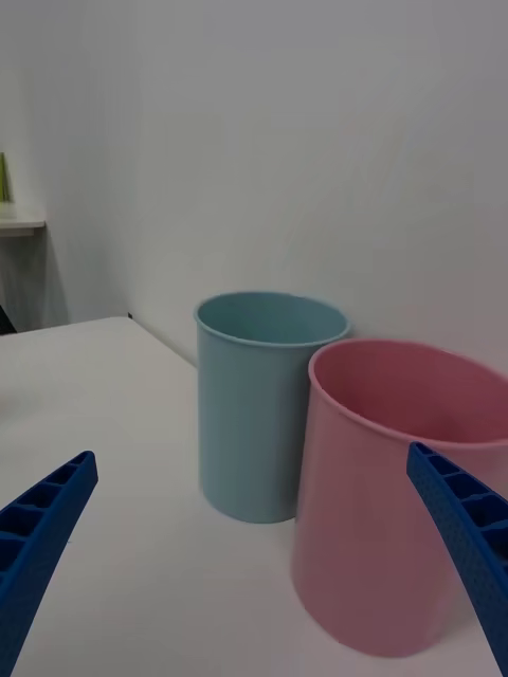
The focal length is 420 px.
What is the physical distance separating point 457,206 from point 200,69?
462 millimetres

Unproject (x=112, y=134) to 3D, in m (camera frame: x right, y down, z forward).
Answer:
(-0.303, -0.457, 0.911)

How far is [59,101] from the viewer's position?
45.03 inches

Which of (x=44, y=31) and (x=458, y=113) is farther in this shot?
(x=44, y=31)

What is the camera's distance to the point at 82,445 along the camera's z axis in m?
0.564

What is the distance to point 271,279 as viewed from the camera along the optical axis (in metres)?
0.587

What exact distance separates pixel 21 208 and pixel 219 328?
1689 millimetres

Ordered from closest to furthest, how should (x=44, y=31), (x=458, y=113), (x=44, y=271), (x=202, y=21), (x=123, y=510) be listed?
(x=458, y=113) → (x=123, y=510) → (x=202, y=21) → (x=44, y=31) → (x=44, y=271)

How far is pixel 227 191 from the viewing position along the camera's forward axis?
0.626 meters

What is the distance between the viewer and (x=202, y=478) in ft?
1.630

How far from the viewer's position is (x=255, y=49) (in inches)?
20.42

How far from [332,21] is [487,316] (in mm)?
338

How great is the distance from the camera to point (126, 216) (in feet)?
3.085

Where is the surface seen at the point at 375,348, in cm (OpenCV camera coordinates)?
(11.8, 0.7, 39.2)

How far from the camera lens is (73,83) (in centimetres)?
103.6

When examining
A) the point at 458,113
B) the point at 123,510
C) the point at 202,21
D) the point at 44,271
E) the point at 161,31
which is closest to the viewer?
the point at 458,113

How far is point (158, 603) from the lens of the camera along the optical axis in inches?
14.59

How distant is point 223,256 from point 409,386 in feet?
1.240

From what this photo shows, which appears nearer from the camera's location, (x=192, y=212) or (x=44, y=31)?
(x=192, y=212)

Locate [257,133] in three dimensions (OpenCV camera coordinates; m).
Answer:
(0.011, -0.275, 0.547)

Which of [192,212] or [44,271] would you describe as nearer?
[192,212]

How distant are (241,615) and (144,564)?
0.350ft

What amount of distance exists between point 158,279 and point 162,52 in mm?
404
